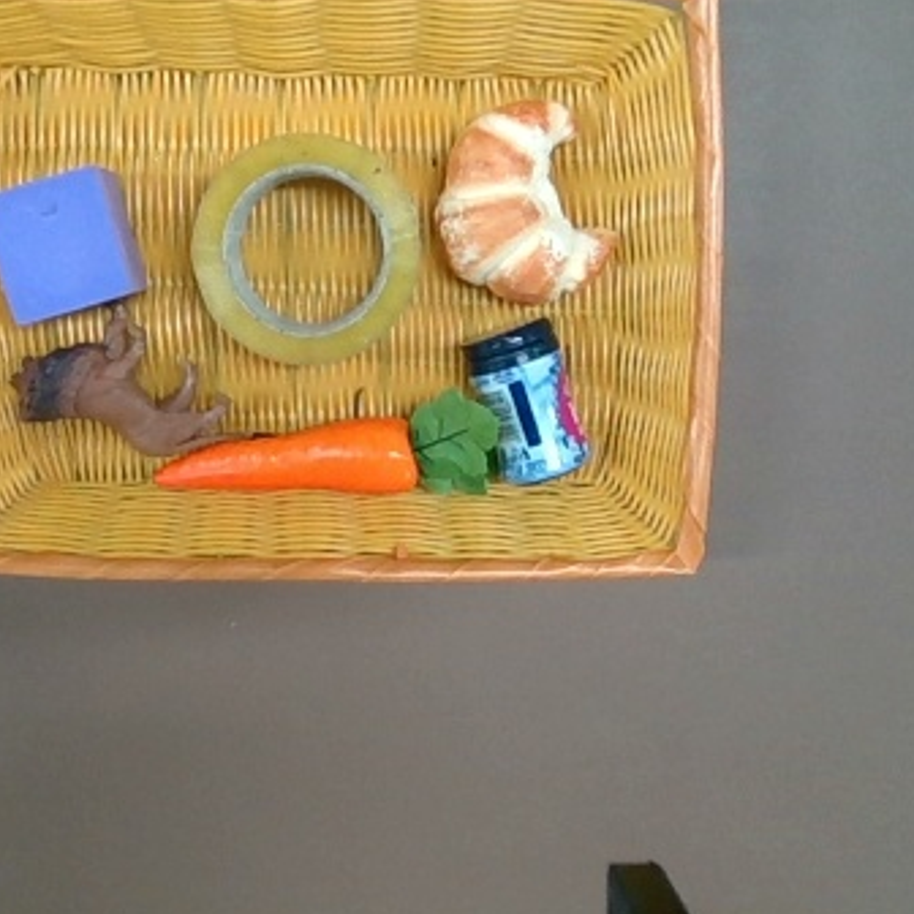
In a left-right mirrored copy of the photo, which side of the tape is the purple cube at (66,248) on, right or left?
[1] right [2] left
Answer: 1
If only the gripper can be moved, which way, left or right, should it go in the camera image to line up with the croissant?
[1] left [2] right
Answer: 2
Which way should the gripper drift, left or right, to bump into the tape?
[1] left [2] right
Answer: 1
Measuring horizontal pixel position from the image's left edge, is the croissant nearer to that edge than the purple cube at (66,248)?
[1] no [2] yes
Answer: 1
